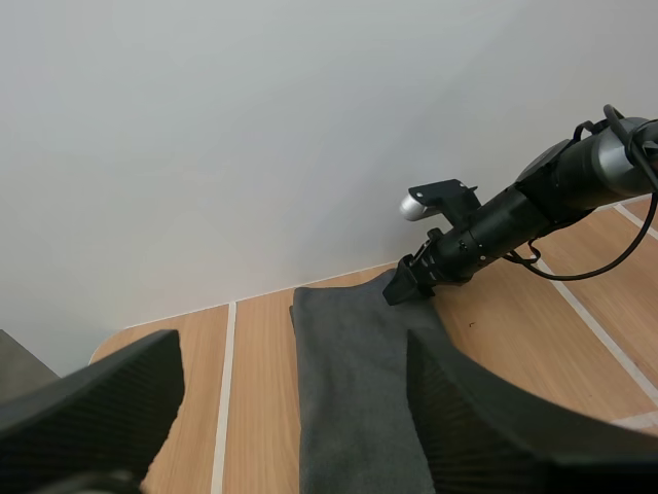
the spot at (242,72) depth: 420 mm.
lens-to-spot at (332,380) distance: 464 mm.
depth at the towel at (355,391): 446 mm.
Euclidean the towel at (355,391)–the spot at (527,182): 281 mm.
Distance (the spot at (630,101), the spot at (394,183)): 318 mm.
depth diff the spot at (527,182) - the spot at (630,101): -156 mm.
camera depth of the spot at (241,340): 554 mm.
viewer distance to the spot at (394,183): 532 mm.
